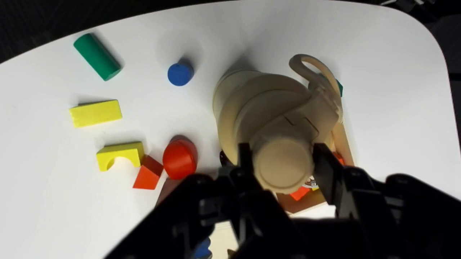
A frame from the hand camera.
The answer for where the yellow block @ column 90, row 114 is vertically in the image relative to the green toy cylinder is down.
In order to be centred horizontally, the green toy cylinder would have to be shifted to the right.
